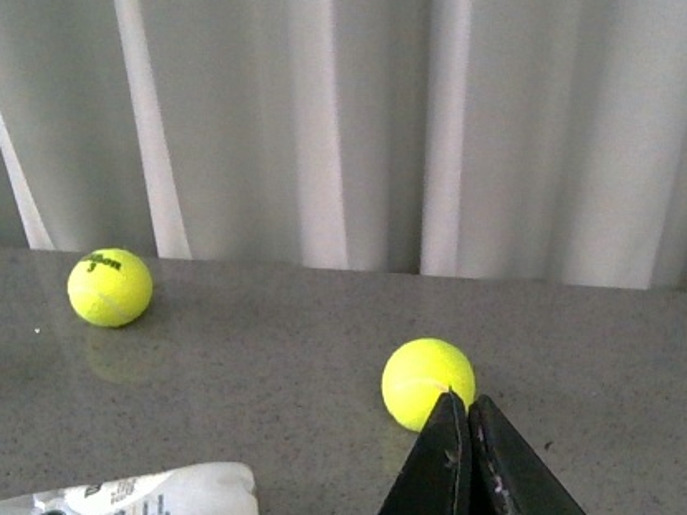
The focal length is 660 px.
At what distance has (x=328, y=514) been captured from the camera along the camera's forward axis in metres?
0.424

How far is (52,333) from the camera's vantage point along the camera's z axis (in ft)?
2.007

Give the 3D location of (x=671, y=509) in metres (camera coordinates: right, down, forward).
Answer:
(0.218, 0.167, 0.418)

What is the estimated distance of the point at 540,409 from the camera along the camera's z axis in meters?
0.506

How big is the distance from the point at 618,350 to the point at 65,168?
572 mm

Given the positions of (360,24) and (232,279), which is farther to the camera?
(232,279)

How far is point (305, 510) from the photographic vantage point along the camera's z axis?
1.404 feet

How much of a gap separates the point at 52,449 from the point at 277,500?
0.574ft

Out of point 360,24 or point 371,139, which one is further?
point 371,139

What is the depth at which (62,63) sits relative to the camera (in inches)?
25.42

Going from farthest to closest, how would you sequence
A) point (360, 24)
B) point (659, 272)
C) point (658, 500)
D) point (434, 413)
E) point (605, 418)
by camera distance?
point (659, 272)
point (360, 24)
point (605, 418)
point (658, 500)
point (434, 413)

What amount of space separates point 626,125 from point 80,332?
1.736 feet

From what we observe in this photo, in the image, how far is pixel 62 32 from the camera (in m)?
0.632

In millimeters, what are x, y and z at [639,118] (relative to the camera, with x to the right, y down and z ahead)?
(266, -125, 571)

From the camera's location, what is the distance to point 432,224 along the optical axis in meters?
0.668

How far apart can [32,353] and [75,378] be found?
0.197 ft

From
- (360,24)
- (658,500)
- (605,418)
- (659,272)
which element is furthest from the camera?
(659,272)

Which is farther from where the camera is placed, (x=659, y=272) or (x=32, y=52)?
(x=659, y=272)

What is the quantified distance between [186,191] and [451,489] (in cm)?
63.1

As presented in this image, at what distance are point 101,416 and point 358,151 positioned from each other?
32.0cm

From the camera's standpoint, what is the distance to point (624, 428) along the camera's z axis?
0.486m

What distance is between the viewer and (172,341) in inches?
23.48

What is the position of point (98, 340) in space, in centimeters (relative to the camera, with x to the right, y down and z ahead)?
(-21.6, 7.4, 60.2)
